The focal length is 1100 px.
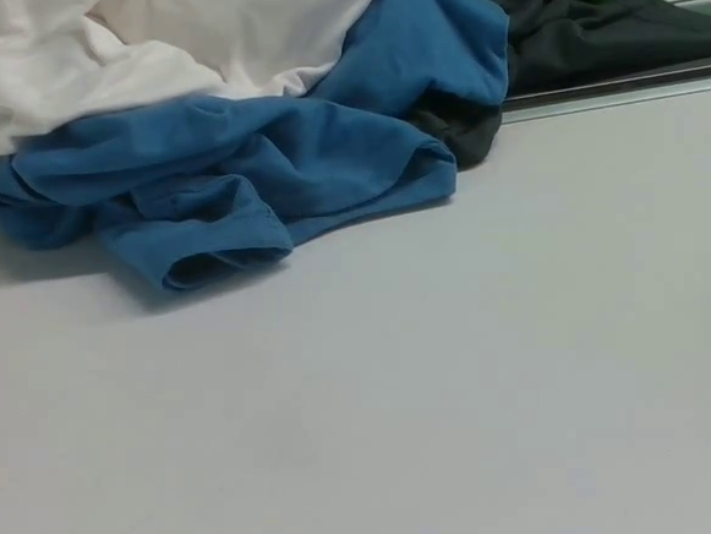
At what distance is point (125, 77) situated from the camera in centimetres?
46.9

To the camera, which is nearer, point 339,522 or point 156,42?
point 339,522

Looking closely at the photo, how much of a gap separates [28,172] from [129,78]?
55 mm

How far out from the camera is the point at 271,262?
0.455 m

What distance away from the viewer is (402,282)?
1.408ft

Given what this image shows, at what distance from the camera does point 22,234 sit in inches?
19.16

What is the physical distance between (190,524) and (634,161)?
0.844 ft

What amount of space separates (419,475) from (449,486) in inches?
0.44

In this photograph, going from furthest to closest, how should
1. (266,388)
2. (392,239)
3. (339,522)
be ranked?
1. (392,239)
2. (266,388)
3. (339,522)

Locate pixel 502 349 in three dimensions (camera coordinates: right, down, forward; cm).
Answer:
(5.1, 2.9, 38.4)

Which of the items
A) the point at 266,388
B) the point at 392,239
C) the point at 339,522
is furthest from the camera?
the point at 392,239

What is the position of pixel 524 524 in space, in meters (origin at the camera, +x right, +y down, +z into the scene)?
(0.048, 0.074, 0.315)

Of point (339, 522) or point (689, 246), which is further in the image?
point (689, 246)

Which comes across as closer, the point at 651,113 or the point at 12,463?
the point at 12,463

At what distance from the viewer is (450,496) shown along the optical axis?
330mm

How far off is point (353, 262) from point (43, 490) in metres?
0.147

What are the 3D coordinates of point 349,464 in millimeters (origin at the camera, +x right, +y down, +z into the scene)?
(-2, 62, 348)

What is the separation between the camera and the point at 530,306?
0.404 meters

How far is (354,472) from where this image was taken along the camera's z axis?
346 millimetres

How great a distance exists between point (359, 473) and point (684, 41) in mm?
324

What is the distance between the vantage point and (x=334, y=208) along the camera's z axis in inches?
18.40

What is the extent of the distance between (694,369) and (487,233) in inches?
4.68

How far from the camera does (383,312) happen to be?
1.358 ft
